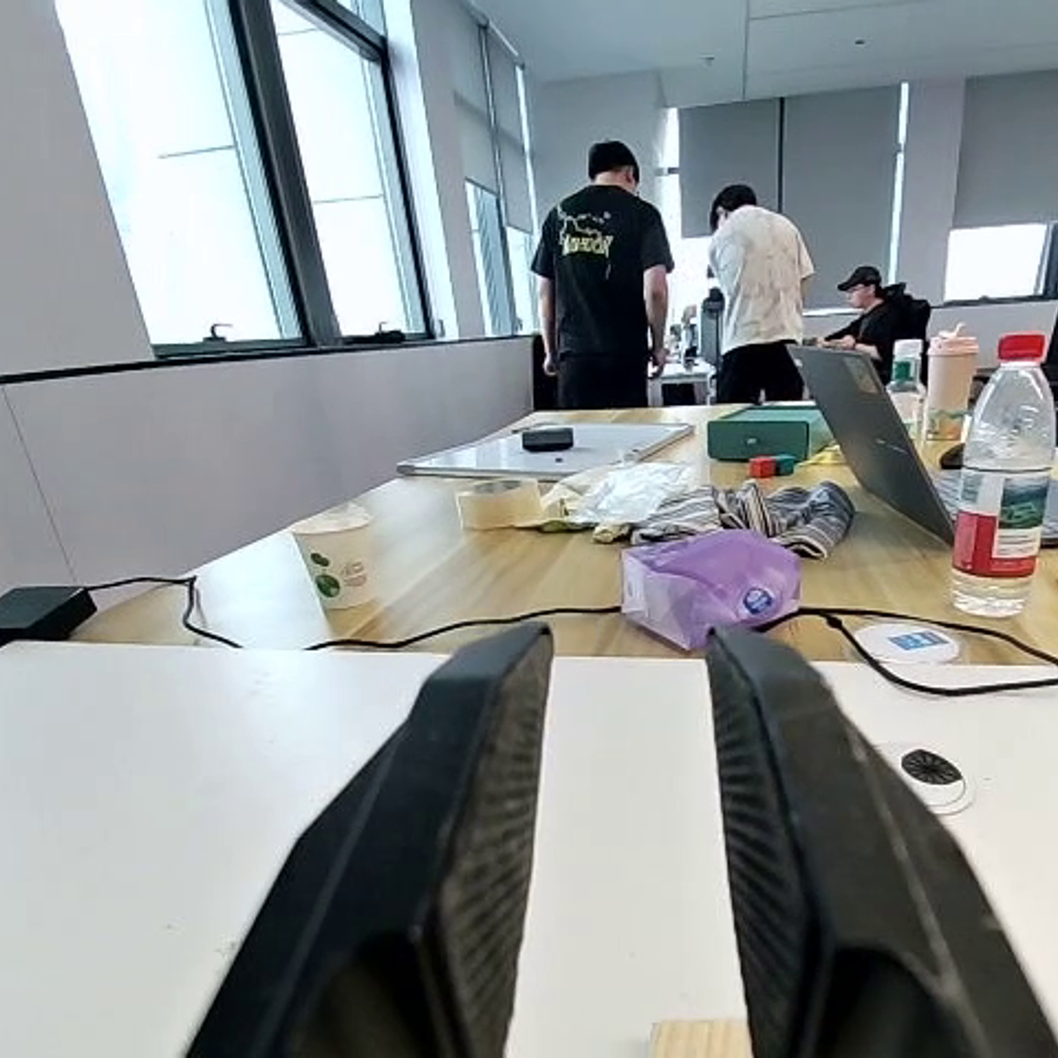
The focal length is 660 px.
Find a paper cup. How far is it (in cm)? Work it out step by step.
Position in the image: (333, 538)
Opposite edges: (310, 571), (369, 547)
Apparent size = √((369 − 310)² + (571 − 547)²) = 64 px
True size ≈ 6.0 cm
Distance = focal length × true size ÷ apparent size = 660 × 6.0 ÷ 64 = 61.9 cm
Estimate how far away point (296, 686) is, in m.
0.485
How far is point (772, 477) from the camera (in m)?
1.109
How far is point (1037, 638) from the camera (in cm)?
52.4
